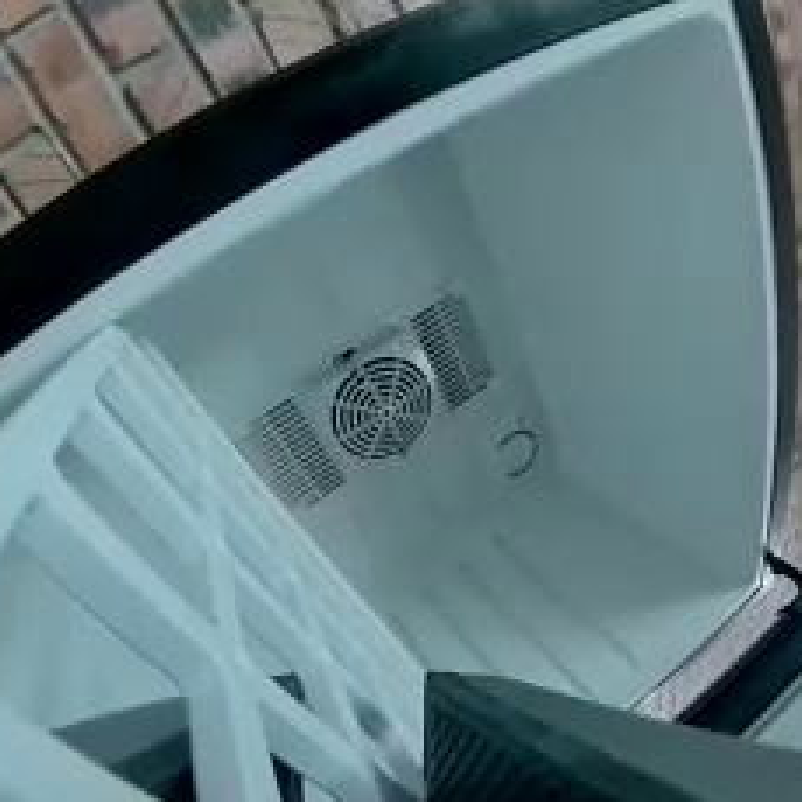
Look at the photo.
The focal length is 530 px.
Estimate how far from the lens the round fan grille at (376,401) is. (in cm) 38.6 cm
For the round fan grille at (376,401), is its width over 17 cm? No
